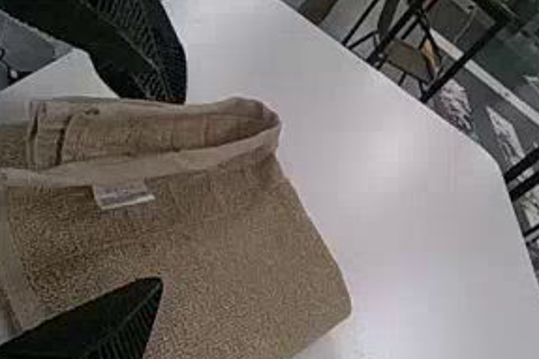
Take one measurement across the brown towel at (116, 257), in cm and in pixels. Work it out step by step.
Physical size ≈ 18.6 cm
Opposite edges: (10, 301), (292, 187)
Apparent size = √((292 - 10)² + (301 - 187)²) = 304 px
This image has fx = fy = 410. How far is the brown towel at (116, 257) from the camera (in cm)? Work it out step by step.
Depth = focal length × physical size / apparent size = 410 × 18.6 / 304 = 25.1 cm
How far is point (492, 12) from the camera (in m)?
1.614
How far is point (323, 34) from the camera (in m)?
0.676
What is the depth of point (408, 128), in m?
0.628
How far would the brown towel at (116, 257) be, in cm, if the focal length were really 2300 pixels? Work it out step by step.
Depth = focal length × physical size / apparent size = 2300 × 18.6 / 304 = 140.7 cm
